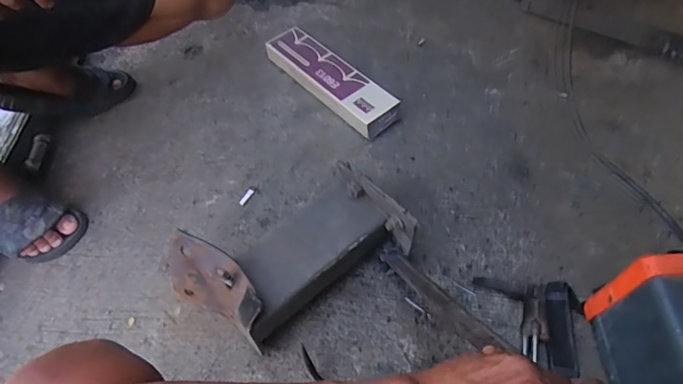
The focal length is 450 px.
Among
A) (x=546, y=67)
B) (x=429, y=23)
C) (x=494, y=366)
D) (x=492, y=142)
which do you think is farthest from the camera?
(x=429, y=23)

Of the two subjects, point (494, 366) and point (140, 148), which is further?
point (140, 148)

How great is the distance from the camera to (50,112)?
895mm

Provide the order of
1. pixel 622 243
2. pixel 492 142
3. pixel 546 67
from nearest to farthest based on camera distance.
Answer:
pixel 622 243
pixel 492 142
pixel 546 67

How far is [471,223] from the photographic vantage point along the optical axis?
0.70m

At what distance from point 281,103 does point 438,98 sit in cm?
29.8

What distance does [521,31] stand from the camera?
91.2 centimetres

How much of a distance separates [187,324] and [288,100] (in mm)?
441

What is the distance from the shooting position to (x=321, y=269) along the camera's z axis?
586 millimetres

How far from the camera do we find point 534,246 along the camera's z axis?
68.0cm

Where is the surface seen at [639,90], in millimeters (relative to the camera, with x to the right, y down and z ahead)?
(559, -190, 845)

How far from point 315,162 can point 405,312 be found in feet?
0.96

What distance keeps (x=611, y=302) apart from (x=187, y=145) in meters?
0.72

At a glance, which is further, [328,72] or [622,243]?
[328,72]

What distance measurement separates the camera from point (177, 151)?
2.783 feet

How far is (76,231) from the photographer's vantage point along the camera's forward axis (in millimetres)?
763

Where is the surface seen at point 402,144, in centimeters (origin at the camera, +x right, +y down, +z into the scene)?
(10.7, -8.3, 78.9)

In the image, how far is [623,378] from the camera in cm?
52.9

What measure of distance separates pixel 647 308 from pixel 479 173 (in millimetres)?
322

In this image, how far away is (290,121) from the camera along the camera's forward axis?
0.83 metres

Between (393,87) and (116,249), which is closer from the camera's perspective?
(116,249)

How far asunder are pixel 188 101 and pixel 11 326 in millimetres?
495

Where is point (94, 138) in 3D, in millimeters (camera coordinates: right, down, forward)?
(-495, -108, 905)
